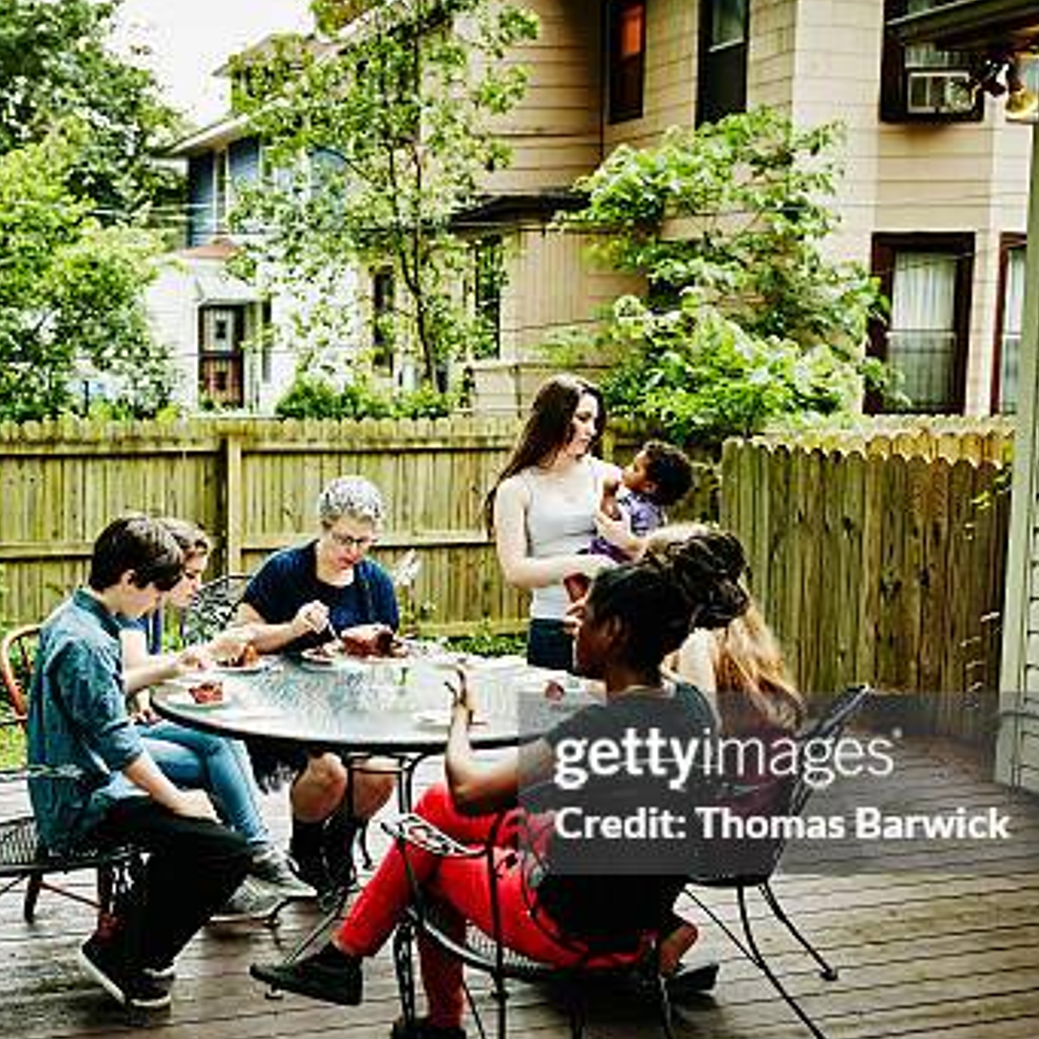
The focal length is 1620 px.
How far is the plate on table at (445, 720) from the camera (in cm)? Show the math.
Edge pixels: (413, 718), (489, 719)
Physical span ≈ 19.5 cm
Apparent span = sqrt((489 - 413)^2 + (719 - 718)^2) = 76 px
Distance = focal length * physical span / apparent span = 1620 * 19.5 / 76 = 415.7 cm
